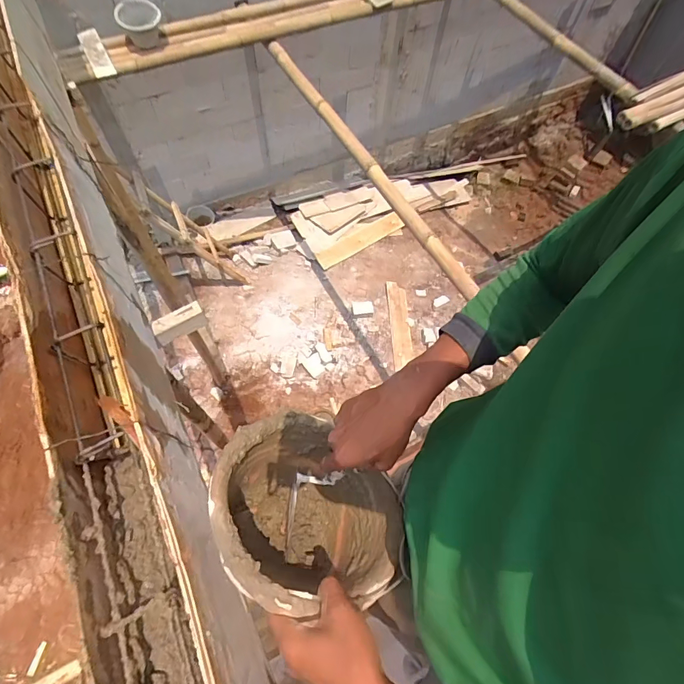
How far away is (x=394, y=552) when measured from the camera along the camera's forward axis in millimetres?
516

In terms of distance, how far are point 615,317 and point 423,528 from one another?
295mm

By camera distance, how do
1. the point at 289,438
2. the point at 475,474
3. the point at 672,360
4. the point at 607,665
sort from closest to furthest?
1. the point at 672,360
2. the point at 607,665
3. the point at 475,474
4. the point at 289,438

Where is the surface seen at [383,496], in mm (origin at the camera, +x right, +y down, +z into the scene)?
(59, 219, 574)

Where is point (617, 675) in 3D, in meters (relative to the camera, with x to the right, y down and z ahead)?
(0.149, 0.181, 0.219)

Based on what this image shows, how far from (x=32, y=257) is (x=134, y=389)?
1.098 feet

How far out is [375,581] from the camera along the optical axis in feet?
1.579

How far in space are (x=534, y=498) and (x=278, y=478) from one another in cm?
43.0

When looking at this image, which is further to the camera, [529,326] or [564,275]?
[529,326]

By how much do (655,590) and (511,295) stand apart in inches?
12.01

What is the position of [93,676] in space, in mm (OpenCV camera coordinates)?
(-269, 362, 438)

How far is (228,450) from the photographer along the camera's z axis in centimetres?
49.7

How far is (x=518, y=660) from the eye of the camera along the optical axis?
1.025 feet

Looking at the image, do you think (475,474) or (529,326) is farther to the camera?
(529,326)

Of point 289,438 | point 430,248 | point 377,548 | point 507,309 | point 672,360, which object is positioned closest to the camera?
point 672,360

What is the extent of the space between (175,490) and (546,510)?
0.489 meters

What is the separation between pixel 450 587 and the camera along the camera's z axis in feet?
1.257

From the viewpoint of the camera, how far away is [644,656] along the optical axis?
0.657ft

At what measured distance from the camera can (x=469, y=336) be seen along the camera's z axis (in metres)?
0.448

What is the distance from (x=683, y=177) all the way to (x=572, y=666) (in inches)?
11.82

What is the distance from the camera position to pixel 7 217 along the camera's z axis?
692 millimetres

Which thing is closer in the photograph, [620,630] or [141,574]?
[620,630]

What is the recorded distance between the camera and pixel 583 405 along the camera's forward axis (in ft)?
0.807
